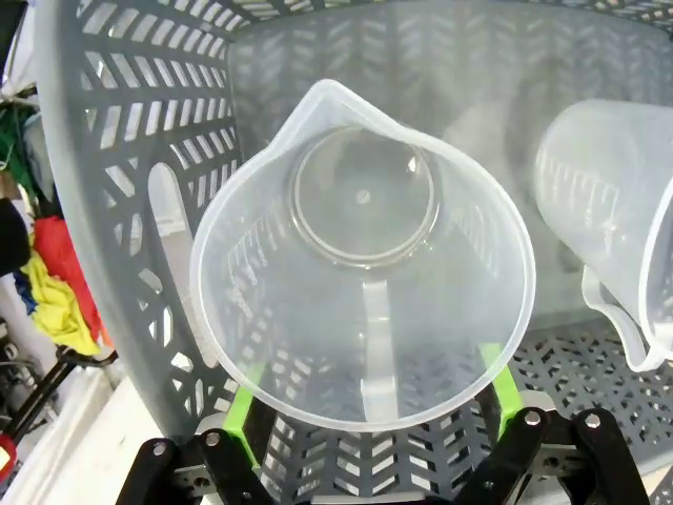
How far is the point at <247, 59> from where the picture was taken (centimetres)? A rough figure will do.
17 cm
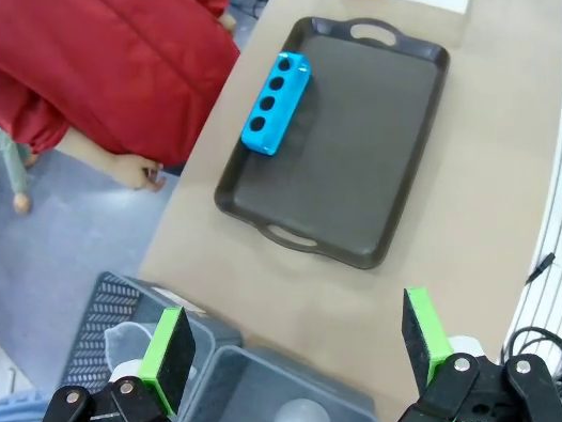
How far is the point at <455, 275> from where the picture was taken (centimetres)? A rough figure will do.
52 cm
